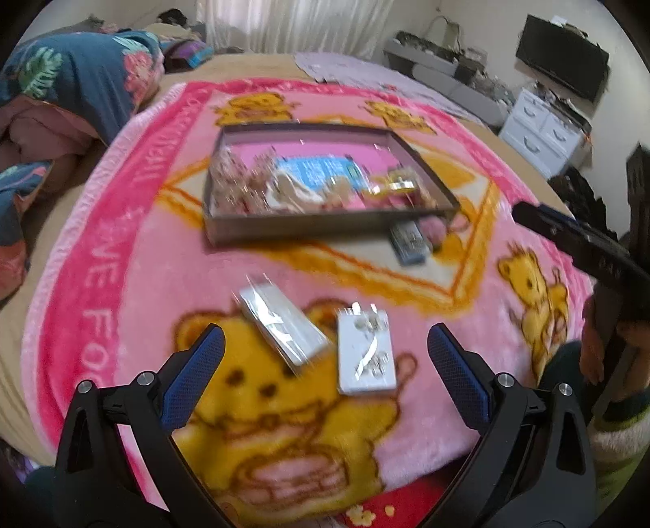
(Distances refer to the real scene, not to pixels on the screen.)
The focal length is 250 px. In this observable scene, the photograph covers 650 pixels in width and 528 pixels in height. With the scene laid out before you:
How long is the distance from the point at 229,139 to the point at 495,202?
1.621 ft

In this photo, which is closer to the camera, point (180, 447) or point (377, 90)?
point (180, 447)

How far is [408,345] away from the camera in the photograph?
0.193 m

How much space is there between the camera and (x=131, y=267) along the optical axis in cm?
19.8

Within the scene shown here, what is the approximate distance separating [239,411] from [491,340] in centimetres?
24.3

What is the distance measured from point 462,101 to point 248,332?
2178mm

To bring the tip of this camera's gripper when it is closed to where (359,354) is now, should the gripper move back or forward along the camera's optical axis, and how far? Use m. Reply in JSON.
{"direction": "forward", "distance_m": 0.041}

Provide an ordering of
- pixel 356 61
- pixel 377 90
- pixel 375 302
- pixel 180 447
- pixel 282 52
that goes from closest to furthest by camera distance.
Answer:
pixel 180 447 < pixel 375 302 < pixel 377 90 < pixel 356 61 < pixel 282 52

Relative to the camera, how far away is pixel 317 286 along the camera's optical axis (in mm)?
221

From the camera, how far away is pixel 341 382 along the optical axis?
0.516 feet

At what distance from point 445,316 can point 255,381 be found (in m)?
0.178

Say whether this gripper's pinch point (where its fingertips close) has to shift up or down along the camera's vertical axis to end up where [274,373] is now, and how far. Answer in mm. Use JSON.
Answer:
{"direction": "down", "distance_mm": 48}

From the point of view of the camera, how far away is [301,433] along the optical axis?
143 millimetres

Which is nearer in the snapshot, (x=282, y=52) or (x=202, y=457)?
(x=202, y=457)

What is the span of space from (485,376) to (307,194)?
233mm

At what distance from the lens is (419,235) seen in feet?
0.854

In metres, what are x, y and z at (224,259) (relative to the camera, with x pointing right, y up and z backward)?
(-0.094, 0.000, -0.224)

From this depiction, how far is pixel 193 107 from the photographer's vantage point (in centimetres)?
45.3

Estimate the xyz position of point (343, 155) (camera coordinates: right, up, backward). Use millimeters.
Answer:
(31, 165, -378)

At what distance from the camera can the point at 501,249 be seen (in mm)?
305

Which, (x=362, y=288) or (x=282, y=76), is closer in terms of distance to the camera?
(x=362, y=288)

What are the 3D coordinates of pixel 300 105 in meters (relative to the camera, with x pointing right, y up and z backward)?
(-0.055, 0.361, -0.512)

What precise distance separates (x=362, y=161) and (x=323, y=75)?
2.155 feet

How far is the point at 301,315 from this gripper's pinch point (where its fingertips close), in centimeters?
6.5

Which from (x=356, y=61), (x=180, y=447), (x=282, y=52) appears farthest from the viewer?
(x=282, y=52)

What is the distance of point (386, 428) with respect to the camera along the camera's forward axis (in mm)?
155

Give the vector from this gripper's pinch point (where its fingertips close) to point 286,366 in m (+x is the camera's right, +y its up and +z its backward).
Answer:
(-0.028, -0.044, -0.039)
